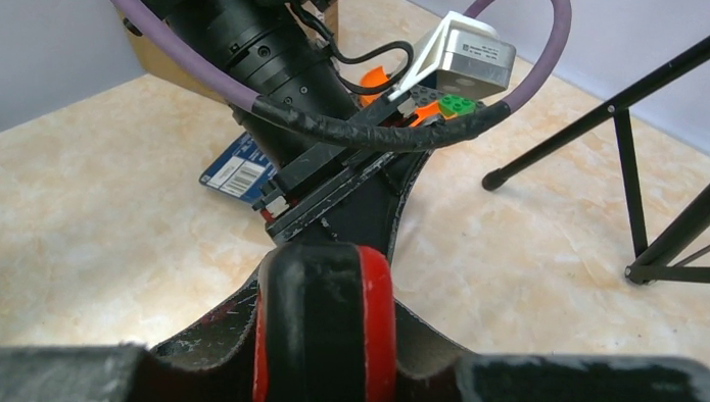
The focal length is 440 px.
Where along the depth axis is the spot at (x=3, y=318), counting from the camera, in m? Format: JSON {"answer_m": 0.36}
Find the real distance, not the image one, between the spot at (x=634, y=118) and the spot at (x=296, y=177). I need it in m. Format: JSON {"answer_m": 0.53}
how far past the spot at (x=709, y=203) is the spot at (x=628, y=254), depth-wise
I need it in m. Format: JSON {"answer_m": 0.11}
What's the distance to the spot at (x=634, y=118) from the camera position, in m? Format: JSON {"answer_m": 0.57}
How far away does the spot at (x=271, y=74) sit from the point where this was shot, in m? Format: JSON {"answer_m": 0.21}
What's the depth to the spot at (x=107, y=41), in m? Format: JSON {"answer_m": 0.59}
Camera distance of the spot at (x=296, y=177), in m? Format: JSON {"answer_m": 0.20}
